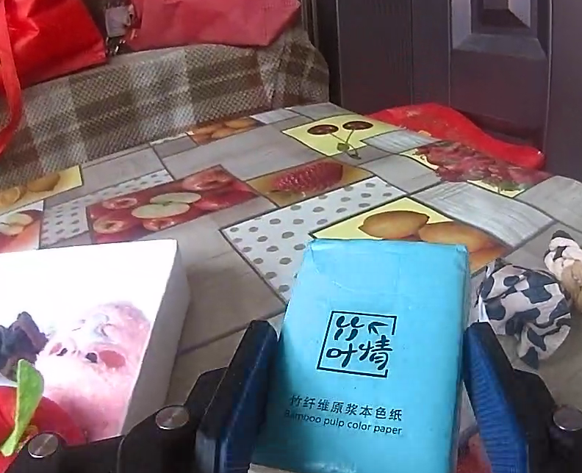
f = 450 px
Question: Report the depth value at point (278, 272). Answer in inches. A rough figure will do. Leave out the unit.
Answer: 12

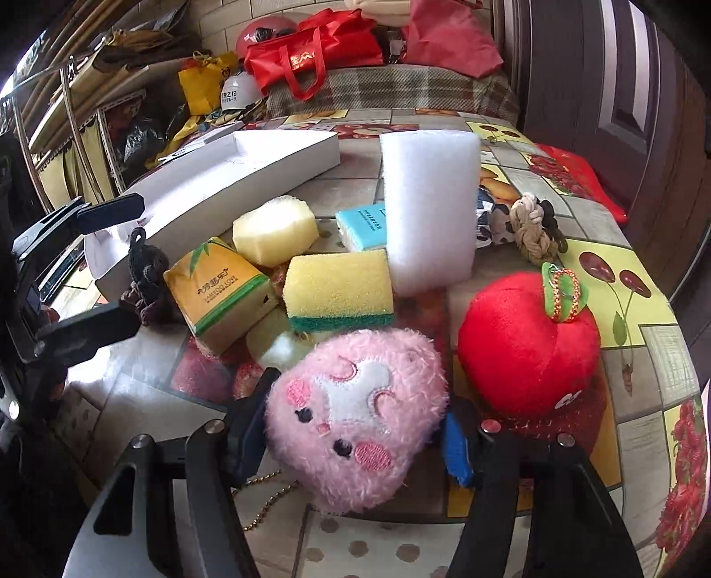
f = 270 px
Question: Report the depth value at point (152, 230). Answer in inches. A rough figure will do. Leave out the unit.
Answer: 10

